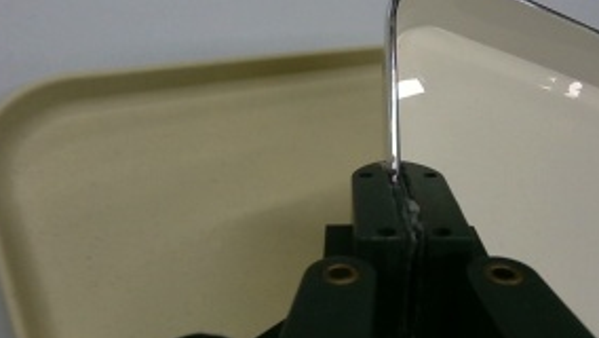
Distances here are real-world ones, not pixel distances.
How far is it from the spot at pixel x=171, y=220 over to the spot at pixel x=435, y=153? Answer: ~93 millimetres
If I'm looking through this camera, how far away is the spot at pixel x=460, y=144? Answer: Roughly 135 millimetres from the viewpoint.
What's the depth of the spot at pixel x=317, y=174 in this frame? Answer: Approximately 199 millimetres.
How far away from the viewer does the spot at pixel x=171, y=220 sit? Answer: Approximately 165 millimetres.
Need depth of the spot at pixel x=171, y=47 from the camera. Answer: 207 millimetres from the camera.
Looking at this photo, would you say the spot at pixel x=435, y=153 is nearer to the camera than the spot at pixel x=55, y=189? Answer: Yes
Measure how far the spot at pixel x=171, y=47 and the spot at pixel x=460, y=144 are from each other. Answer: The distance is about 134 millimetres.
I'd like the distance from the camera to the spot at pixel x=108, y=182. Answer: 163 millimetres.
